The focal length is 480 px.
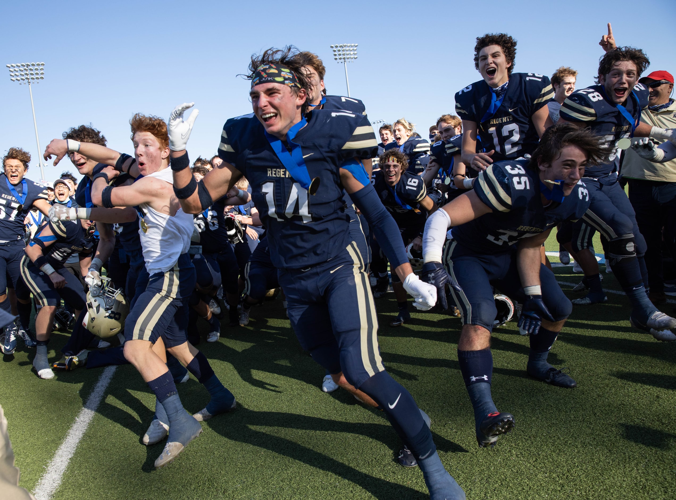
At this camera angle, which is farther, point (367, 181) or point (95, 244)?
point (95, 244)

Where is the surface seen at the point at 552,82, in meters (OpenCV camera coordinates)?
(3.04, -2.37, 6.77)

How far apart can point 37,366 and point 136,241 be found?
79.0 inches

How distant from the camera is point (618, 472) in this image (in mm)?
2348

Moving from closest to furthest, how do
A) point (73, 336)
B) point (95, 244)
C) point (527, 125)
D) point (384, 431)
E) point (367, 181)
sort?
1. point (367, 181)
2. point (384, 431)
3. point (527, 125)
4. point (73, 336)
5. point (95, 244)

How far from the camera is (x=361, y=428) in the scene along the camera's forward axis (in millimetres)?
3109

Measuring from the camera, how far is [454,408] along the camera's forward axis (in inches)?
126

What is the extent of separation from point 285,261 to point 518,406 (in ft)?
6.06

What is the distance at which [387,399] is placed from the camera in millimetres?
2229

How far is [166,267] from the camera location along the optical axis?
3.26 metres

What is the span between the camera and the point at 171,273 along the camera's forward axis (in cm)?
329

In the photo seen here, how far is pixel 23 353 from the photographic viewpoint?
5742 millimetres

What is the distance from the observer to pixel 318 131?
2436 mm

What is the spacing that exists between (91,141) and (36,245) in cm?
155

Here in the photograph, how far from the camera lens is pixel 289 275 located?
103 inches

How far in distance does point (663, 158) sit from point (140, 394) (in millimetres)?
4843

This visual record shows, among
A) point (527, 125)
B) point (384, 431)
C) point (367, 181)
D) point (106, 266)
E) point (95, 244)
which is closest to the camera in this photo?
point (367, 181)

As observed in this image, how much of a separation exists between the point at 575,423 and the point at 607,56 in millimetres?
2946

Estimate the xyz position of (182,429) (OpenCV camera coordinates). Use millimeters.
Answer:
(-995, 1152, 3061)

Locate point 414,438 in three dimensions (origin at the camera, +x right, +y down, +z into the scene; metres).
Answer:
(0.36, 0.87, 2.21)

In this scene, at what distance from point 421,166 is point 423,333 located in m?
3.20

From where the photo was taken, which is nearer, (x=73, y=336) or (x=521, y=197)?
(x=521, y=197)

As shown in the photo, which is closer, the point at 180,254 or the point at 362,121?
the point at 362,121
